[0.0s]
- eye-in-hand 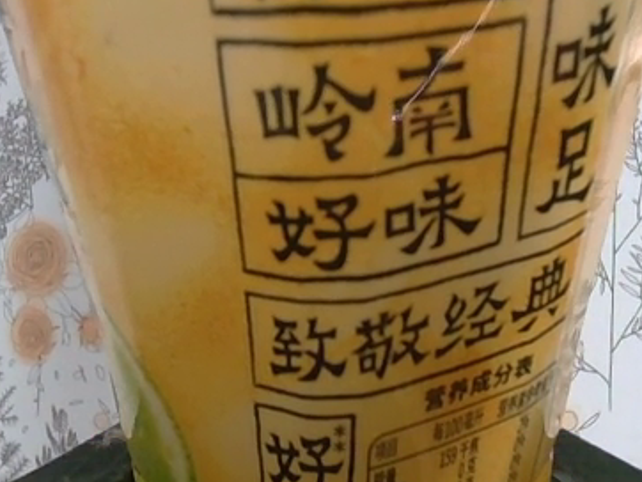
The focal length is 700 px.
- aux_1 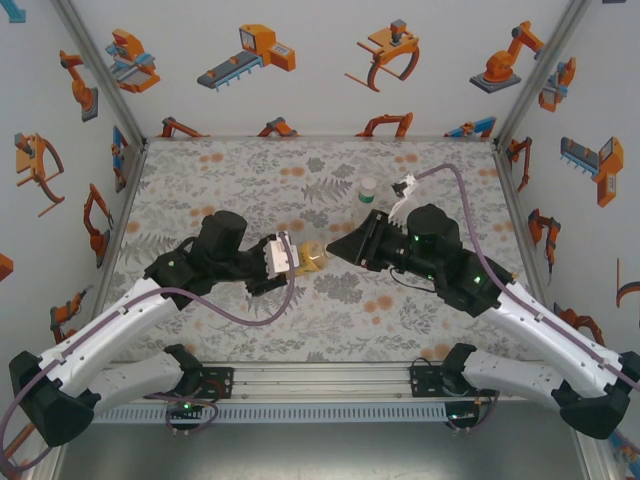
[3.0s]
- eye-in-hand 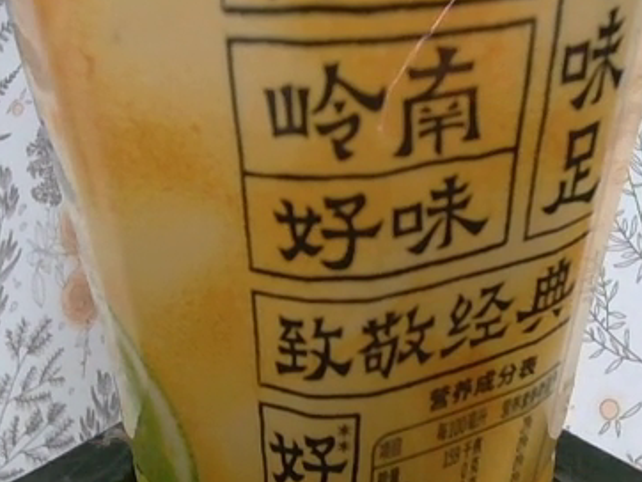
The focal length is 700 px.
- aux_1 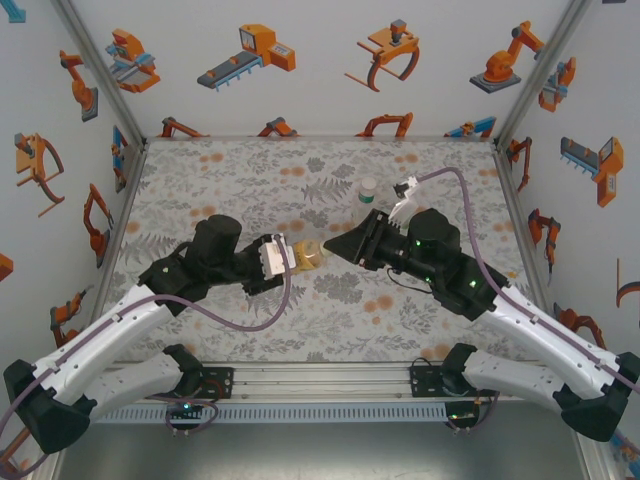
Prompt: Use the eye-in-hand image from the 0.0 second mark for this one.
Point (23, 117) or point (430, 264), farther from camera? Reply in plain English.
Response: Point (23, 117) sits farther back.

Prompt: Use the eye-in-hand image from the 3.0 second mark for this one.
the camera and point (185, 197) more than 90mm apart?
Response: Nope

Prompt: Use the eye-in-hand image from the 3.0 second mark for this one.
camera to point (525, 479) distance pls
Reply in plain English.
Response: 75mm.

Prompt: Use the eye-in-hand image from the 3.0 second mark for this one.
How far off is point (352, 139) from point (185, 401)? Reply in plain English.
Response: My estimate is 30mm.

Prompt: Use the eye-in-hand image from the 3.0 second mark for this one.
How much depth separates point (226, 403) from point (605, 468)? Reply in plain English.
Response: 26mm more distance.

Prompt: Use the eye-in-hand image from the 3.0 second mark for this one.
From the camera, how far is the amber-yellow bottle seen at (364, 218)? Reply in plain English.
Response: Around 53mm.

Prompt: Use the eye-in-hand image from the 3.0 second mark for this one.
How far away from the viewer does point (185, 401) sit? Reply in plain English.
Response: 64mm.

